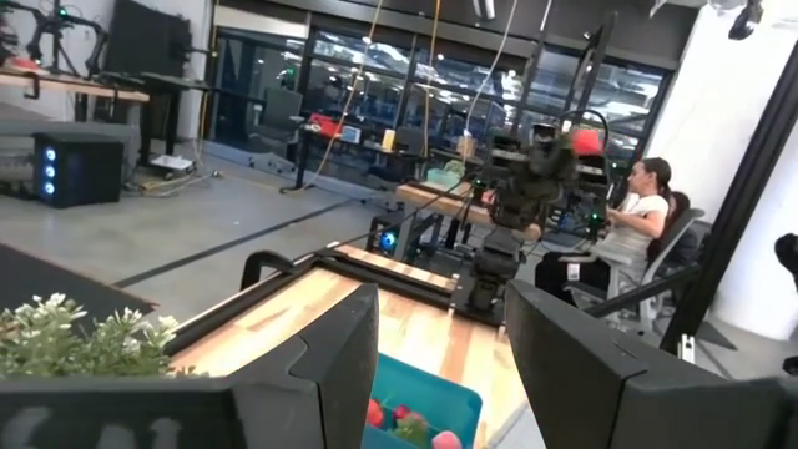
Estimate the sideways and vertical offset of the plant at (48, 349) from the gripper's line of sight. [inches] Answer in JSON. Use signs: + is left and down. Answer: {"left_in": 7.1, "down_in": 2.5}
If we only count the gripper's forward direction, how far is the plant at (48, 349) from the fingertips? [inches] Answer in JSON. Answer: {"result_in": 2.5}
